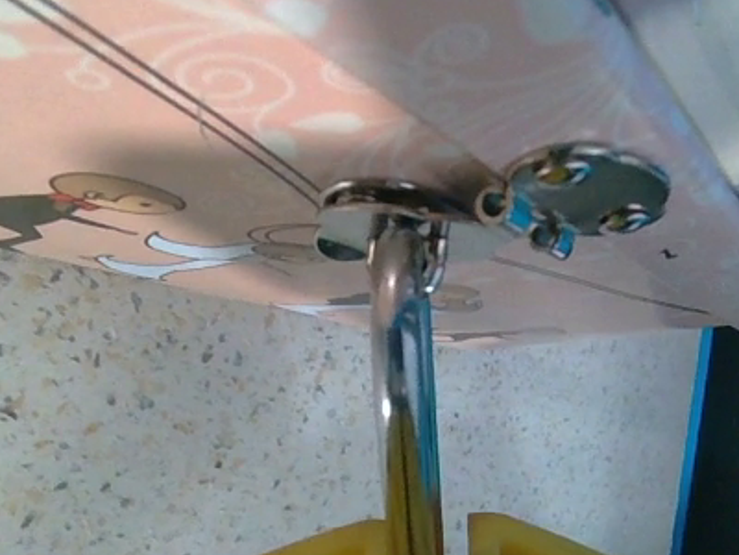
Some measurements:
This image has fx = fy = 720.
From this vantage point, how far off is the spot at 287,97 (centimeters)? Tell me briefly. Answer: Close to 5.6 cm.
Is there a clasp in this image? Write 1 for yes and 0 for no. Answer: 1
